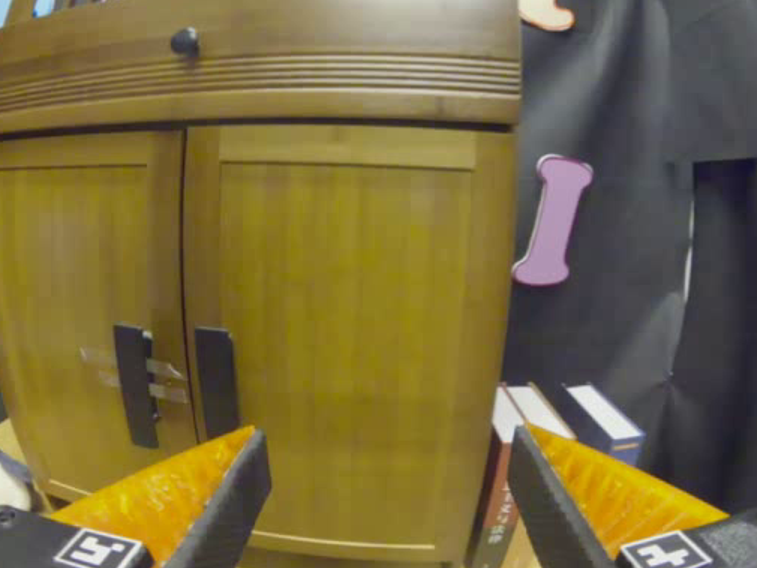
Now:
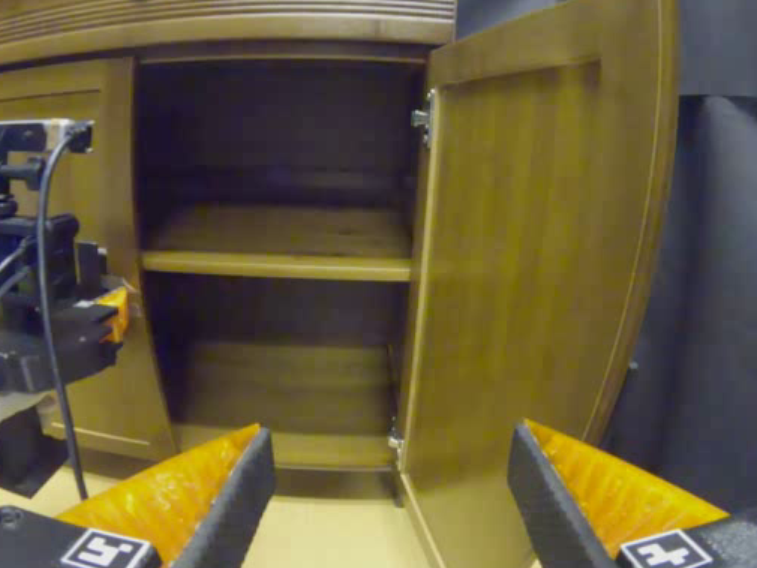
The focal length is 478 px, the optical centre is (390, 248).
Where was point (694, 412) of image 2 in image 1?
[753, 482]
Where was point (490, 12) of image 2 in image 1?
[541, 82]
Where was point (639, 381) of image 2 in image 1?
[698, 454]
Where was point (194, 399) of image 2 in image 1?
hidden
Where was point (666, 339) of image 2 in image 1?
[724, 410]
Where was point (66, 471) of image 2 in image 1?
hidden
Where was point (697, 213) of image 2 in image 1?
[755, 279]
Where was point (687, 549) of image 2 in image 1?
on the gripper
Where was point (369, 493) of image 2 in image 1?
out of view
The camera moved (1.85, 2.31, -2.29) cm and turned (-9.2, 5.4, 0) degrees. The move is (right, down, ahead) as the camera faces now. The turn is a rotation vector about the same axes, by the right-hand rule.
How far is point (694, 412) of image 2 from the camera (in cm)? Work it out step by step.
Match in image 1: (753, 482)
Lens distortion: too large to triangulate
Estimated depth ≈ 74.8 cm
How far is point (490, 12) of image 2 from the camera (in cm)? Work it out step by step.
Match in image 1: (541, 82)
Lens distortion: too large to triangulate
Estimated depth ≈ 90.8 cm
